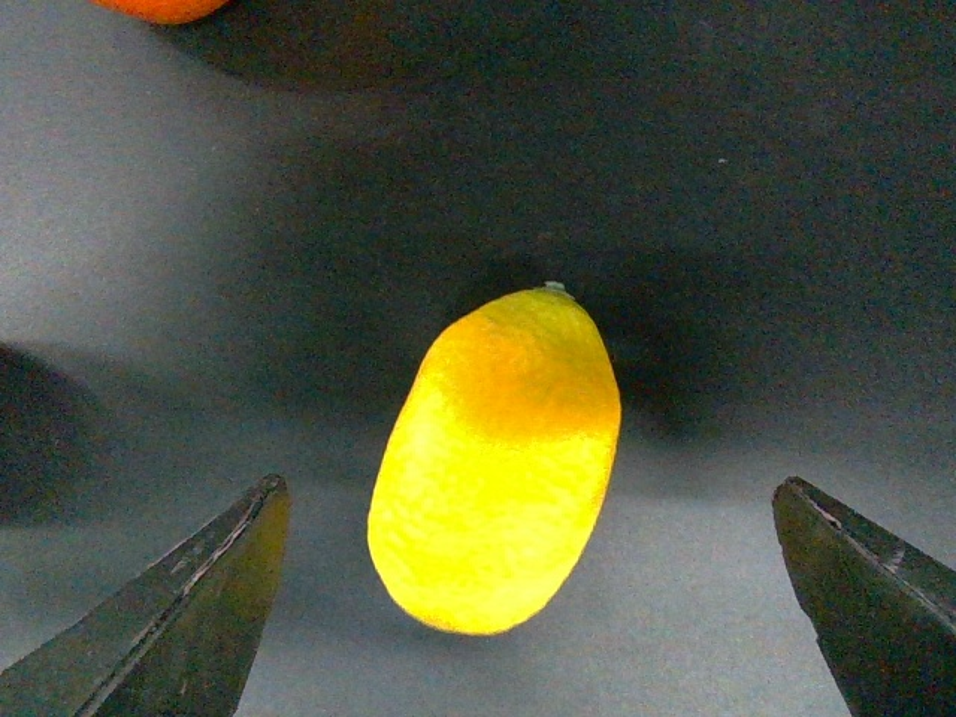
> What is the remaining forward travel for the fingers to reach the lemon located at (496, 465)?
~16 millimetres
